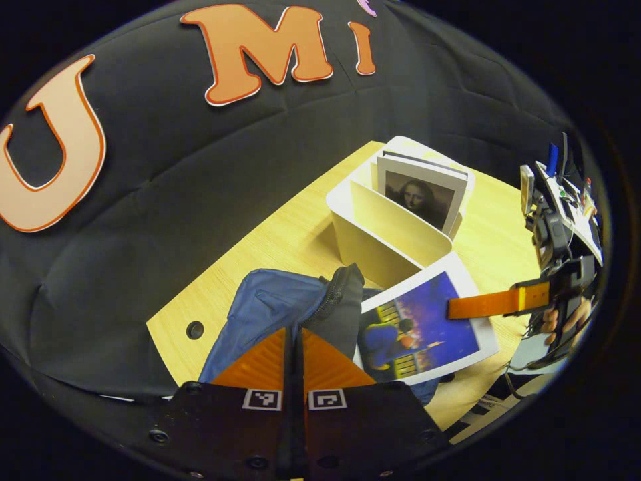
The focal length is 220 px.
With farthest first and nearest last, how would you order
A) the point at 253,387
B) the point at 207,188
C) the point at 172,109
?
1. the point at 207,188
2. the point at 172,109
3. the point at 253,387

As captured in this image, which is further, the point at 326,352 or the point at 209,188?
the point at 209,188

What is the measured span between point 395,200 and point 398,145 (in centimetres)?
21.6

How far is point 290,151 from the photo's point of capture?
0.509m

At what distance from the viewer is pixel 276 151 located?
0.471m

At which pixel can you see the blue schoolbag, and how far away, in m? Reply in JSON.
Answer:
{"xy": [267, 304], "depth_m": 0.341}

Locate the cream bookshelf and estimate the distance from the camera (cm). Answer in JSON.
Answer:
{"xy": [387, 234], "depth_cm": 45.1}

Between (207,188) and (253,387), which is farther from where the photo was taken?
(207,188)

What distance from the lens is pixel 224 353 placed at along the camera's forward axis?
0.279 metres

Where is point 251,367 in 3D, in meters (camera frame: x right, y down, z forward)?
(-0.031, 0.071, 0.084)

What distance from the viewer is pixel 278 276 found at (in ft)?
1.213

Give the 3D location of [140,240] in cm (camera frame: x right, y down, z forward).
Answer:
(-34.7, -0.1, 30.8)

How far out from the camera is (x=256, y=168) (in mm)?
457

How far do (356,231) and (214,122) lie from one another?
34.0 centimetres

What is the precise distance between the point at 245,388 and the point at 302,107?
1.895 ft

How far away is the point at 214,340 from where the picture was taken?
387 mm

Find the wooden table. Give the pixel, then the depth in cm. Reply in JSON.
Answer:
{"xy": [260, 247], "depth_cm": 54.3}

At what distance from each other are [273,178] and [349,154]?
15.22 inches

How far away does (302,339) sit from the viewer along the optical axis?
120 millimetres

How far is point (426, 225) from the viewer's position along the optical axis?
0.341m
